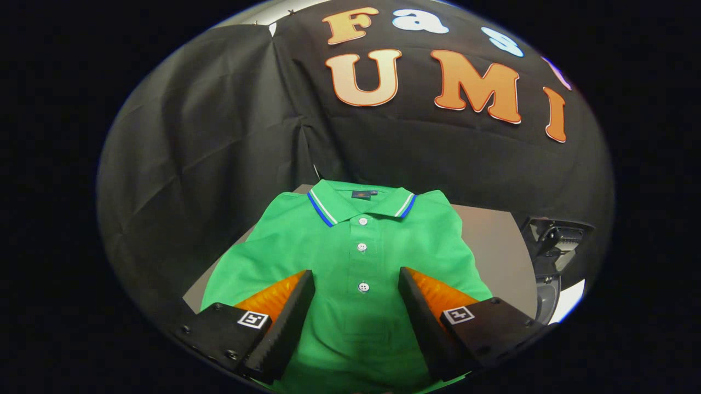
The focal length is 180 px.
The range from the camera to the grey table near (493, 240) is 19.7 centimeters.
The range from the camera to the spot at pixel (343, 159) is 96.6 centimeters.
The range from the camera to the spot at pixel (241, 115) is 58.2 centimeters.
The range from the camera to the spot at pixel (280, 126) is 76.3 centimeters.
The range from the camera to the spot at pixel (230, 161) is 62.3 centimeters.
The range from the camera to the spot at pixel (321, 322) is 11.3 centimeters.
